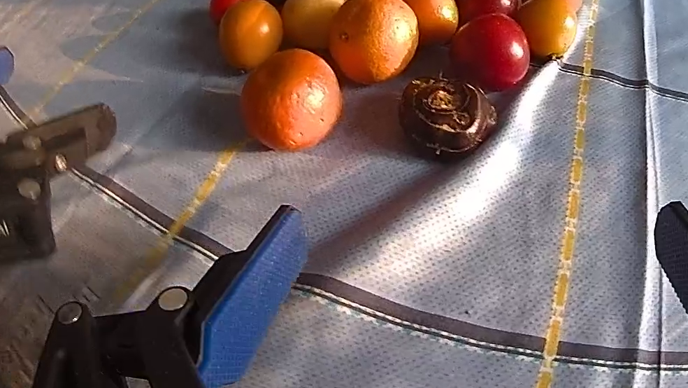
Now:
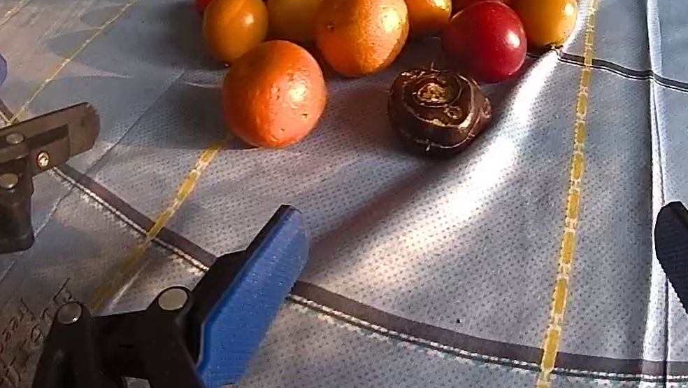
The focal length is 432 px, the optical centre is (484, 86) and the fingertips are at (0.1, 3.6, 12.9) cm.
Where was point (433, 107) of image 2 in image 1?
[442, 113]
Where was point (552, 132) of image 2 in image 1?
[553, 137]
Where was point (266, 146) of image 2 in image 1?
[284, 149]
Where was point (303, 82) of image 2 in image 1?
[321, 89]
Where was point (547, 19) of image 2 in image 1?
[549, 31]
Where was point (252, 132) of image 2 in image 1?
[271, 135]
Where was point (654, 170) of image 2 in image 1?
[648, 174]
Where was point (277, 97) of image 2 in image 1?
[297, 103]
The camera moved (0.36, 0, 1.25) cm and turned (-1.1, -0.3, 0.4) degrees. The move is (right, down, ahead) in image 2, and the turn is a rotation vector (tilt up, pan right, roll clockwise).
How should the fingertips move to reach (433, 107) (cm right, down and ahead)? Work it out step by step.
Match in image 1: (442, 113)
Lens distortion: too large to triangulate
Estimated depth ≈ 17.2 cm
Right of the camera = (x − centre x) × depth / focal length = (433 − 484) × 17.2 / 432 = -2.0 cm
Down from the camera = (y − centre y) × depth / focal length = (107 − 86) × 17.2 / 432 = 0.8 cm
From the fingertips = (right, down, depth) − fingertips = (-2.0, 0.8, 17.2) − (0.1, 3.6, 12.9) = (-2.1, -2.8, 4.3) cm
If I closed now, would that point be between the fingertips? no
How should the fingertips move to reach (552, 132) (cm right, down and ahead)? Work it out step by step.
Match in image 1: (553, 137)
Lens distortion: small
Corrected for the turn = (553, 137) rotated by (1.1, 0.3, -0.4) degrees = (556, 128)
Shift in x = 556 − 552 = 4 px, too small to triangulate
Estimated depth ≈ 19.8 cm
Right of the camera = (x − centre x) × depth / focal length = (552 − 484) × 19.8 / 432 = 3.1 cm
Down from the camera = (y − centre y) × depth / focal length = (132 − 86) × 19.8 / 432 = 2.1 cm
From the fingertips = (right, down, depth) − fingertips = (3.1, 2.1, 19.8) − (0.1, 3.6, 12.9) = (3.0, -1.5, 6.9) cm
If I closed now, would that point be between the fingertips? no
